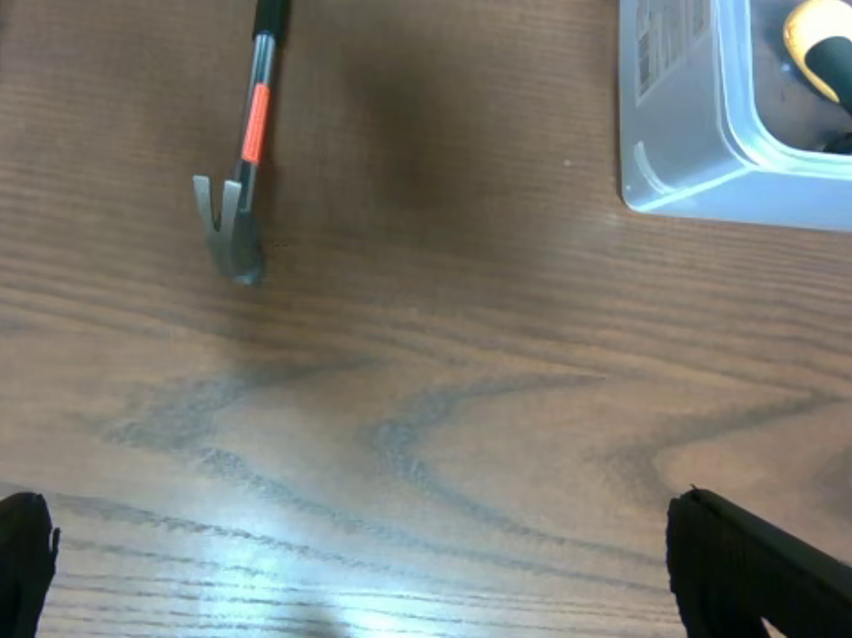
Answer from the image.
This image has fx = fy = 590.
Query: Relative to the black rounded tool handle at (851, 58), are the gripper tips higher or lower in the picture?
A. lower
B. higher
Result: A
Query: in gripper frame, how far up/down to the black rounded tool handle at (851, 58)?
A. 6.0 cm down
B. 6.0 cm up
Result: B
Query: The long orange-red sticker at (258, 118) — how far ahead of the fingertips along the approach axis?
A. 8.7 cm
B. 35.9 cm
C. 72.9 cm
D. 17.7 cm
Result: D
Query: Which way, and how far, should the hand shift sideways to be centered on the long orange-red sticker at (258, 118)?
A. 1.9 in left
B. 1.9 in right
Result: A
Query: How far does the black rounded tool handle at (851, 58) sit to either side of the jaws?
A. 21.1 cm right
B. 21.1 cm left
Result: A
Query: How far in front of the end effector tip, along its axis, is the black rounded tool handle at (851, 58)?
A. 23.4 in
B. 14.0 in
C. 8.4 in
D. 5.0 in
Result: C
